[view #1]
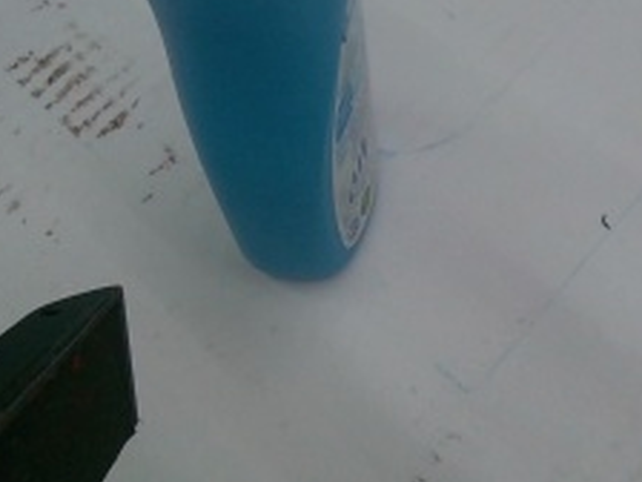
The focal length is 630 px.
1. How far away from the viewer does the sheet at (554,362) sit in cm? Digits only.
21.1
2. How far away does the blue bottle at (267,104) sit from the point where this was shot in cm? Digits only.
15.5
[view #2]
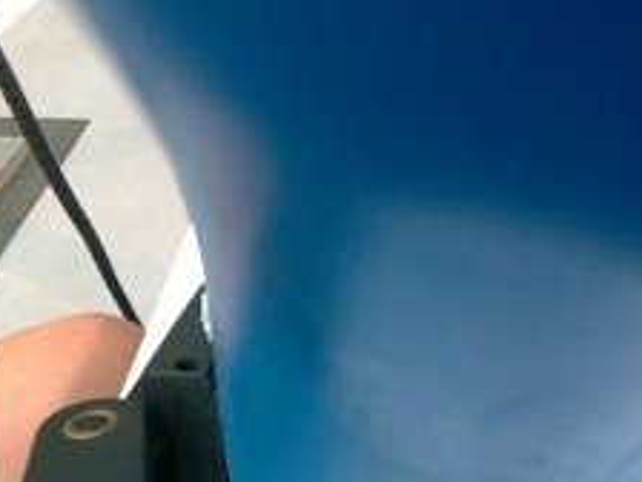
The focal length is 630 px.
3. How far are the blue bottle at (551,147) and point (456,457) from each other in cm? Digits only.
3.3
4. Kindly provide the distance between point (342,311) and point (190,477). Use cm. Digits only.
3.9
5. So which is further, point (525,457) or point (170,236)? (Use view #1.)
point (170,236)
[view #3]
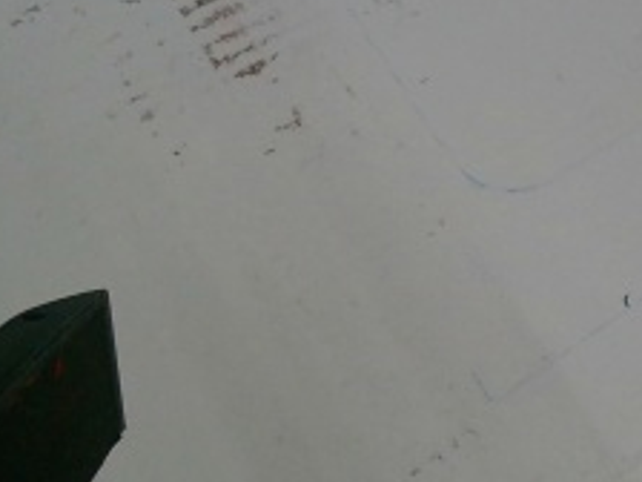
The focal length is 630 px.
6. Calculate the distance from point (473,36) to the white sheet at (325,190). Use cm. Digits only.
12.4
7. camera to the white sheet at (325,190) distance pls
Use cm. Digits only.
28.9
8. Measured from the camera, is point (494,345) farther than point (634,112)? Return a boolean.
False
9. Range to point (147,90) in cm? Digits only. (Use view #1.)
29.1
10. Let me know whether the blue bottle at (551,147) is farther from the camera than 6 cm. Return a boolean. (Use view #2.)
False
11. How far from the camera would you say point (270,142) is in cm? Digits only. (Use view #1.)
16.5
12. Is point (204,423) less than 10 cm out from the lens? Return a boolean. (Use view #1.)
False
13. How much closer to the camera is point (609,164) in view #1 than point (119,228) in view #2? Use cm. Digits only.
122.7
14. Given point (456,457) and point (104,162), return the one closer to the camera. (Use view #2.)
point (456,457)
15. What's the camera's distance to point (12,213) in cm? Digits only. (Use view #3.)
26.9
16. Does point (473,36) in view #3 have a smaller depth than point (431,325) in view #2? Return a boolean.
False
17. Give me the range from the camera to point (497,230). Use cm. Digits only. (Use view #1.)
23.7
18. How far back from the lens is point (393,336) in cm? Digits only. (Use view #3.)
26.9
